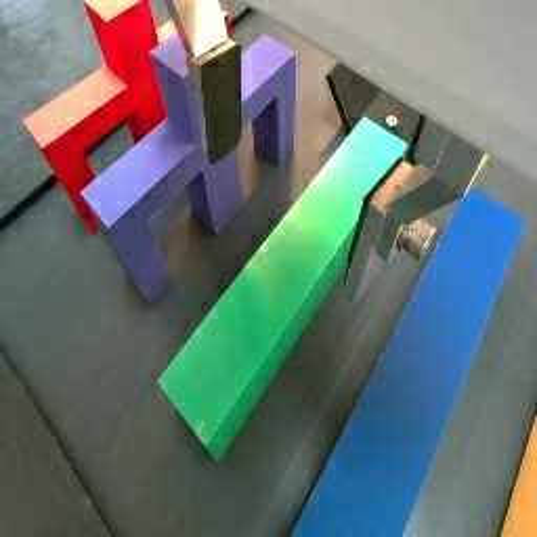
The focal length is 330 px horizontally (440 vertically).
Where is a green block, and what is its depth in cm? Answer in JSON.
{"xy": [223, 372], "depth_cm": 17.0}
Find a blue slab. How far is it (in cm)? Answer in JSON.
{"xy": [376, 475], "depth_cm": 14.7}
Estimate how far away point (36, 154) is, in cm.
26.8
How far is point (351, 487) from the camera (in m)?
0.146
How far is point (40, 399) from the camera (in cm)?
20.6
